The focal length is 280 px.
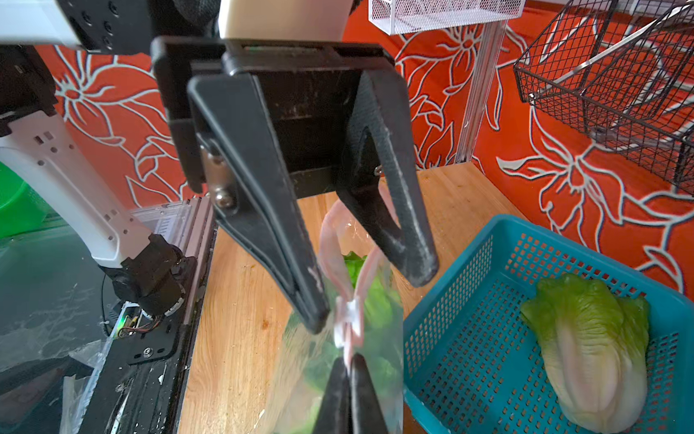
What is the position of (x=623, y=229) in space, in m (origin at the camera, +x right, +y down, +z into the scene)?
(0.459, 0.020, 0.451)

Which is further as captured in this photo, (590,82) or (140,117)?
(140,117)

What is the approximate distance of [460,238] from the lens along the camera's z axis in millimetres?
594

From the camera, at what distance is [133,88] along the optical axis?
1.857ft

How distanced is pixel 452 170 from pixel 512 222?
332mm

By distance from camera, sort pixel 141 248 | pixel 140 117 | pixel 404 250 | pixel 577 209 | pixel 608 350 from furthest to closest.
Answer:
1. pixel 140 117
2. pixel 577 209
3. pixel 141 248
4. pixel 608 350
5. pixel 404 250

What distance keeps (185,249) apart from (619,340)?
2.490ft

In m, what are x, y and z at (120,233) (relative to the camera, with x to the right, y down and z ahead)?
(-0.314, 0.021, 0.386)

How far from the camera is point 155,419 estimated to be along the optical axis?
0.391 m

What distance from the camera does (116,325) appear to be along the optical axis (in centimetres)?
49.5

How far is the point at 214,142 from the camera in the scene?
3.58 inches

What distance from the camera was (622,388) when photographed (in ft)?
1.035

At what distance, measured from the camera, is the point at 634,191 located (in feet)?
1.405

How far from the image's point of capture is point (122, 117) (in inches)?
23.41

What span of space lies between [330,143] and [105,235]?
403mm

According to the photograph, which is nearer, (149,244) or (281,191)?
(281,191)

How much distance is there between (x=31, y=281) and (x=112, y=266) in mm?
369

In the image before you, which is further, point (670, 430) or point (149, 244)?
point (149, 244)

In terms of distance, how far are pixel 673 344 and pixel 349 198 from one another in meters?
0.470

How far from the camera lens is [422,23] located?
48.2cm

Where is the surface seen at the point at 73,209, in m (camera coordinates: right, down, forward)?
(-0.338, -0.008, 0.344)

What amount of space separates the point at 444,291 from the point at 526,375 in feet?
0.537

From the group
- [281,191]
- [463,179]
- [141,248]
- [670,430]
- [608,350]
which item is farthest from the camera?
[463,179]
